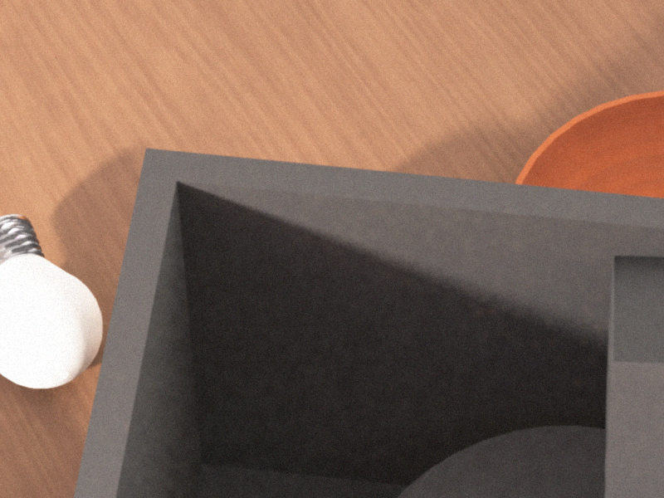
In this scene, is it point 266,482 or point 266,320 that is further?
point 266,482

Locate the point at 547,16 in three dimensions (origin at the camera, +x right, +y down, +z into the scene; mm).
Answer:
(117, -126, 968)

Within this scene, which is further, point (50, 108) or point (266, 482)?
point (50, 108)

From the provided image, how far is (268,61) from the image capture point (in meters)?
0.947

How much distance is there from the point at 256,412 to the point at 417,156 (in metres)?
0.205

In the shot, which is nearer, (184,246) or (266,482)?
(184,246)

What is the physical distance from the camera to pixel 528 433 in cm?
71.1

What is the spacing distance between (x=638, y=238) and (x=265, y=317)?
6.08 inches

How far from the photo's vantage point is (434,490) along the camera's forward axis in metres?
0.713

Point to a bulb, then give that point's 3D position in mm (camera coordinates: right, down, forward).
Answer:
(41, 313), at (-129, 29, 793)

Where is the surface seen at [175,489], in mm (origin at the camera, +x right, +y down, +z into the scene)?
(-63, 97, 717)

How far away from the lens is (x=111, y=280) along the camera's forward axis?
2.845ft

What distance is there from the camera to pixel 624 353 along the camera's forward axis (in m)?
0.582

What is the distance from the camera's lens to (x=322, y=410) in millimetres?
756

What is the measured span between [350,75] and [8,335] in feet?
0.822

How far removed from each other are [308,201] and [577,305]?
11.4 centimetres

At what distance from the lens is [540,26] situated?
96.4 cm

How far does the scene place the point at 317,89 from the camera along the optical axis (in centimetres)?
93.7
